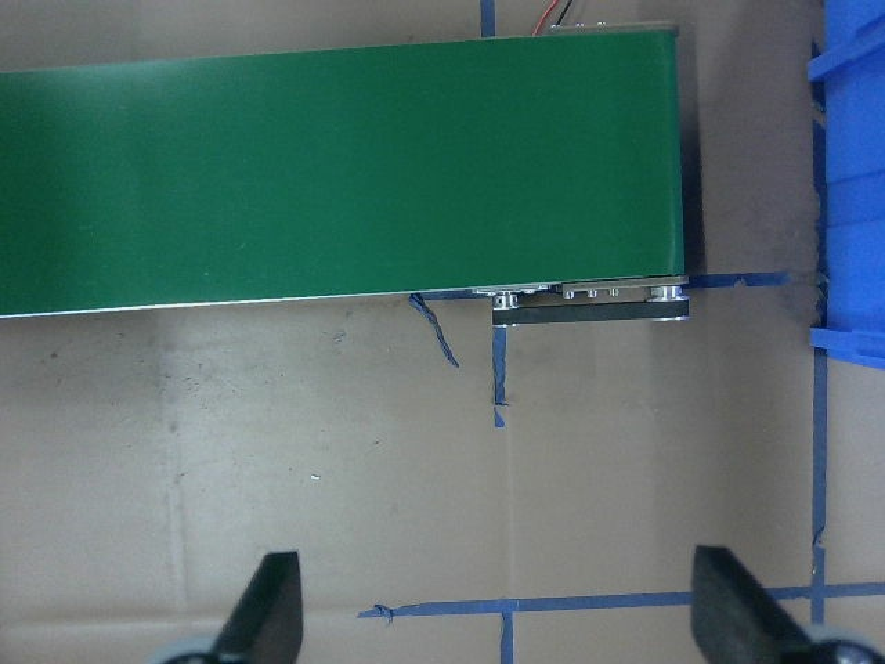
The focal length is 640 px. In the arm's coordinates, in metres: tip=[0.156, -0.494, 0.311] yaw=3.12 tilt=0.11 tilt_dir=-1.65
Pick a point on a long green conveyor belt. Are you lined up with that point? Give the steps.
Long green conveyor belt: pixel (484, 162)
Where the gripper would land: (461, 407)
Offset right in the image ≈ 0.016 m
Offset up in the image ≈ 0.160 m
Image right, in the arm's axes = (cos(yaw), sin(yaw)) = (cos(3.12), sin(3.12)) = (-1.000, 0.022)
Image up, in the arm's axes = (-sin(yaw), cos(yaw)) = (-0.022, -1.000)
Move = offset right · image right + offset up · image up = 0.016 · (-1.000, 0.022) + 0.160 · (-0.022, -1.000) = (-0.020, -0.160) m
Goal = tip + move = (0.156, -0.494) + (-0.020, -0.160) = (0.136, -0.654) m
Length of the move = √((-0.020)² + (-0.160)²) = 0.161 m
Lined up (within 0.02 m)? 0.161 ≥ 0.02, so no
